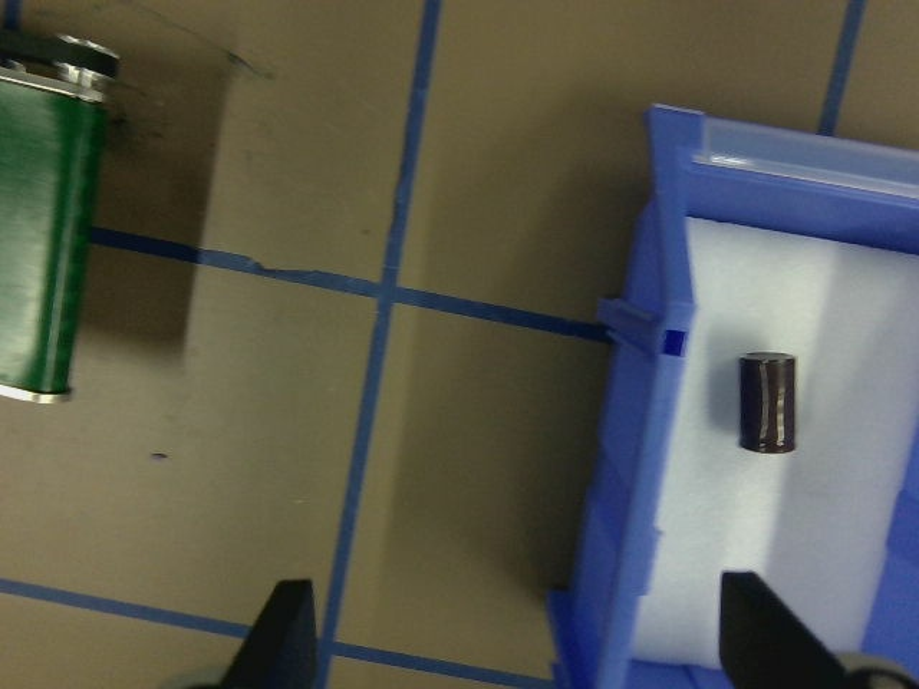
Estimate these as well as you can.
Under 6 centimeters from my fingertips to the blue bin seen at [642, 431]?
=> nope
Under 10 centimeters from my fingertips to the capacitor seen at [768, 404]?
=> nope
